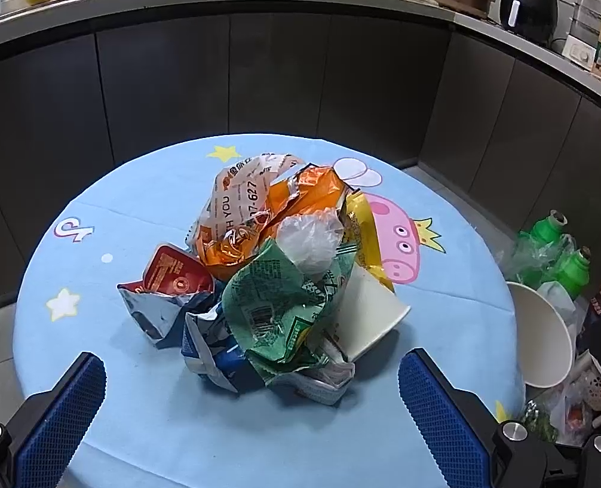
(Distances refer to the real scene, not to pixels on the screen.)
pixel (462, 0) → pixel (313, 87) length ... 91.9 cm
depth reading for pixel (462, 0) ... 125.5 cm
pixel (313, 87) z distance from camera ... 110.6 cm
camera range to pixel (115, 190) ... 44.6 cm
